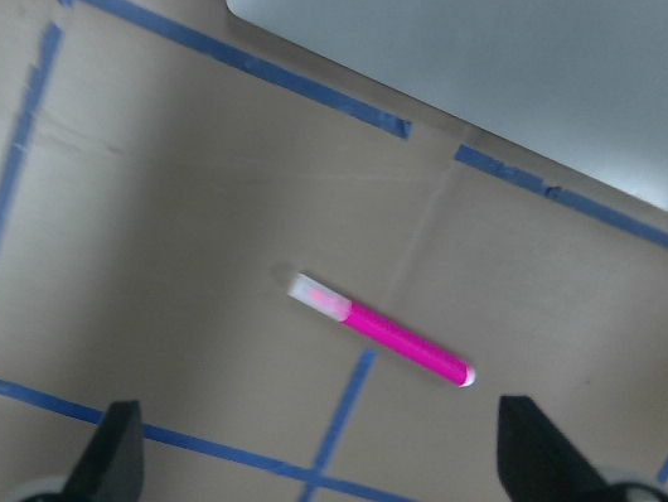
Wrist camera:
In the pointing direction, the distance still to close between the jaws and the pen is 21.7 centimetres.
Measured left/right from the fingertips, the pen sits 6.0 centimetres to the right.
